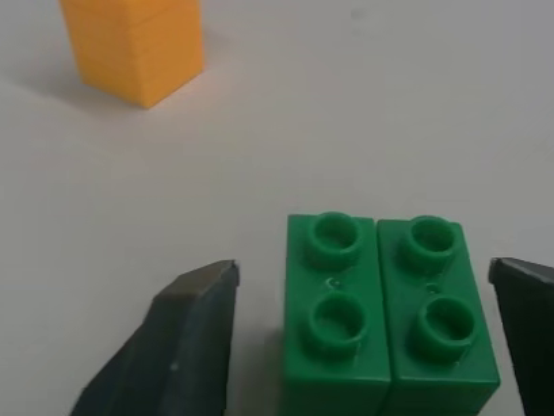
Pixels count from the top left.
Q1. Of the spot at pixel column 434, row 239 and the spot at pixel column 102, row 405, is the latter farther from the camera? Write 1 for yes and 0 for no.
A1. 0

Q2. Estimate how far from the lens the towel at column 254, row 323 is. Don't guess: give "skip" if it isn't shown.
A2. skip

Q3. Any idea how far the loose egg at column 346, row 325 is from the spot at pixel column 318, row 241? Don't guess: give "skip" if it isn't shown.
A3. skip

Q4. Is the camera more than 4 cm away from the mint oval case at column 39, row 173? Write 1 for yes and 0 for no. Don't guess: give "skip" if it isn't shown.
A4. skip

